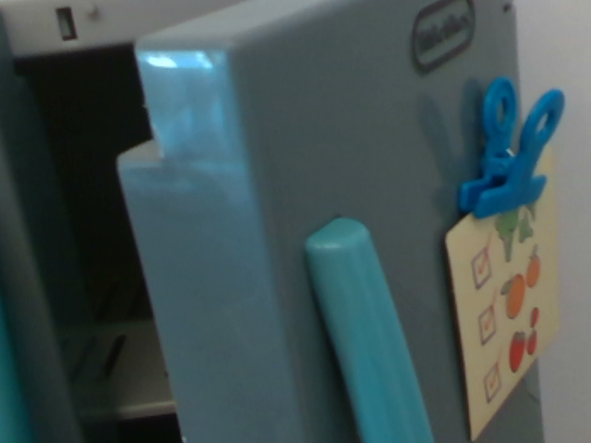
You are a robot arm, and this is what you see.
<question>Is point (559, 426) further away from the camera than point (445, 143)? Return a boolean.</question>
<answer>true</answer>
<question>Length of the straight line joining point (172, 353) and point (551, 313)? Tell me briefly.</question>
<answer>Just about 16.3 cm.</answer>
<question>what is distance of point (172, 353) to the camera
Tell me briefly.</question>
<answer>Point (172, 353) sits about 25.1 cm away.</answer>
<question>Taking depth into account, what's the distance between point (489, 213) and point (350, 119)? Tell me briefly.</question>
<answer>roughly 7.4 cm</answer>
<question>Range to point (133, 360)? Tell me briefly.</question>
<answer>Around 36.7 cm.</answer>
